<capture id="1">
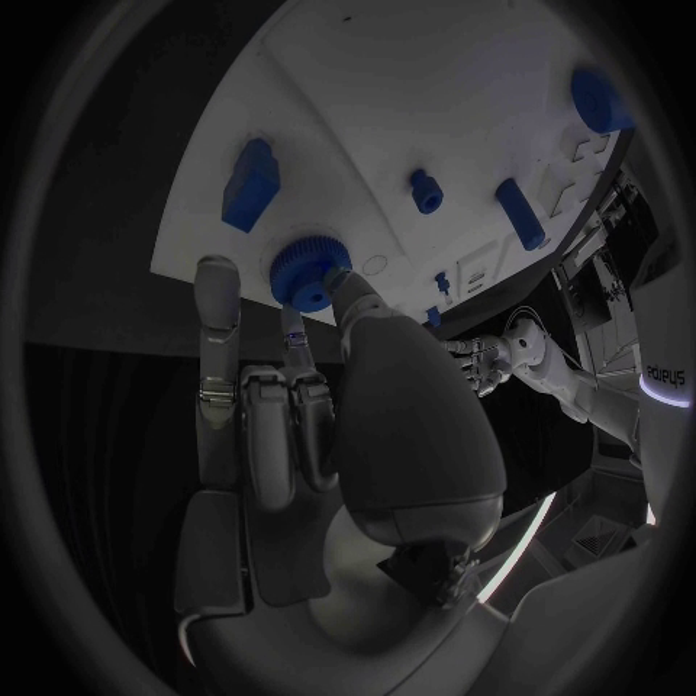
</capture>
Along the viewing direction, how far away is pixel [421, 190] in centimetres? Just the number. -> 7.3
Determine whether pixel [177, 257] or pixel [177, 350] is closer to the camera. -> pixel [177, 257]
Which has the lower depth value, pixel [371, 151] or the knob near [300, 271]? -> pixel [371, 151]
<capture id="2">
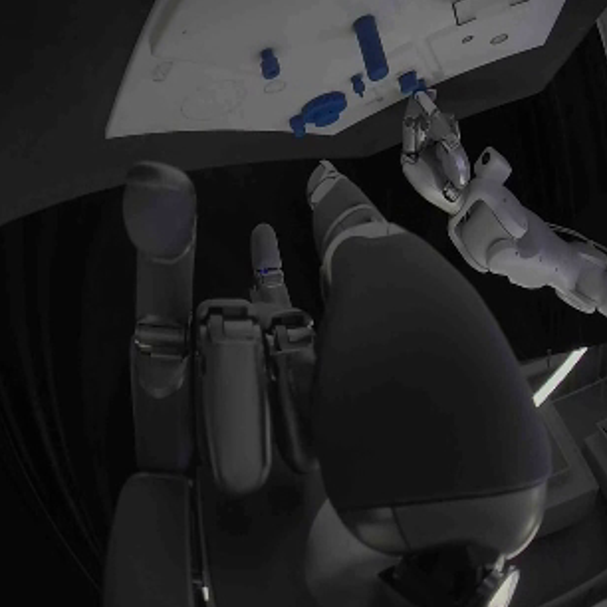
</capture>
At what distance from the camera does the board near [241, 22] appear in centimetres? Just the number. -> 11.8
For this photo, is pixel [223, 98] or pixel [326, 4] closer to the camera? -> pixel [326, 4]
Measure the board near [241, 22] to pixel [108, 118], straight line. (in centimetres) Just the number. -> 14.2
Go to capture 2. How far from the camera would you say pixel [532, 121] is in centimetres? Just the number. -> 88.2
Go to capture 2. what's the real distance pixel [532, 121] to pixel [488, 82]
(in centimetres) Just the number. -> 103.2
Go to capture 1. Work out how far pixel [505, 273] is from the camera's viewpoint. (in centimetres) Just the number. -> 24.4
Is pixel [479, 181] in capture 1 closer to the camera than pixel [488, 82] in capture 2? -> yes
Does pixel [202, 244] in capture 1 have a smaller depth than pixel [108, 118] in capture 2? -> yes
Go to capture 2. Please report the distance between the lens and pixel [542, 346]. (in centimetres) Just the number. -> 105.4
